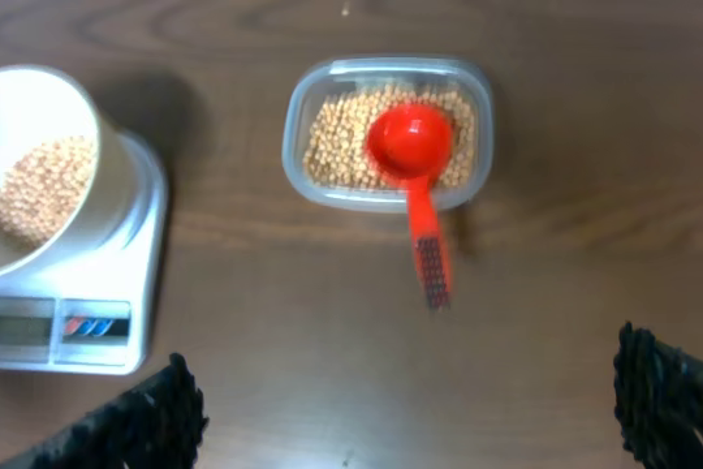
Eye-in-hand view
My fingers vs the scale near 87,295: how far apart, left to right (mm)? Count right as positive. -268
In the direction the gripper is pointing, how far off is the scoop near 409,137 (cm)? 26.6
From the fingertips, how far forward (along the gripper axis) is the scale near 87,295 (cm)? 23.7
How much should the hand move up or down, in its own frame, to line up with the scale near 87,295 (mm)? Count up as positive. -131
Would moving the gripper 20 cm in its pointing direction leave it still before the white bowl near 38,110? Yes
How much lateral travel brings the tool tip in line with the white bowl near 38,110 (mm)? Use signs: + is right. -305
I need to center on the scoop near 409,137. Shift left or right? right
